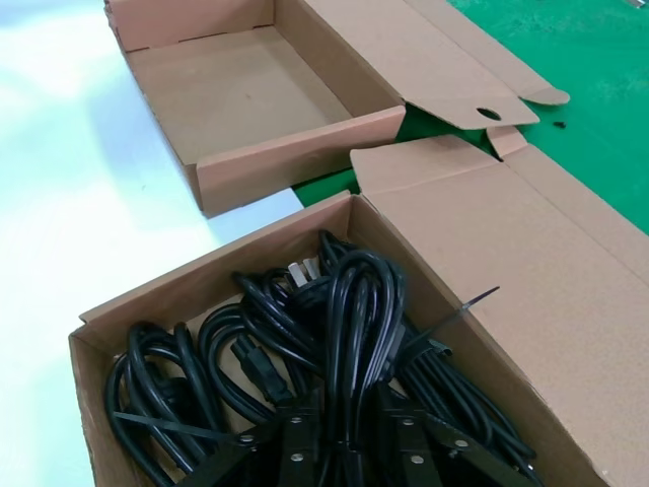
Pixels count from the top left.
Input: I need the actual distance from pixel (267,191) to pixel (313,221), not the on-screen one. Measure in m. No need to be exact. Tell me briefly.
Output: That's roughly 0.08 meters.
Input: At what distance from the camera does pixel (313,221) appear, in m? No need to be exact. Tell me briefly.
Output: Maybe 0.26 meters.
Input: Quick check: how far is pixel (9,231) from pixel (245,229), in m? No need to be exact. Tell me briefly.
Output: Approximately 0.18 meters.
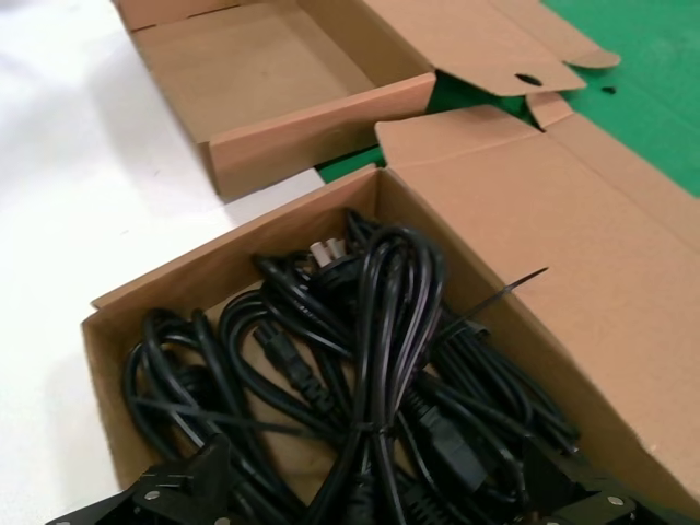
Input: I need the actual distance from pixel (369,273) to the box located at (219,264), not the on-screen one. Measure in m. No need to be exact. Tell me briefly.
Output: That's roughly 0.09 meters.
Input: At what distance from the camera does the box located at (219,264) appear, in m? No need to be exact. Tell me briefly.
Output: Maybe 0.24 meters.
Input: Quick check: how far is pixel (36,328) from pixel (281,223), in m? No need to be exact. Tell me briefly.
Output: Approximately 0.17 meters.
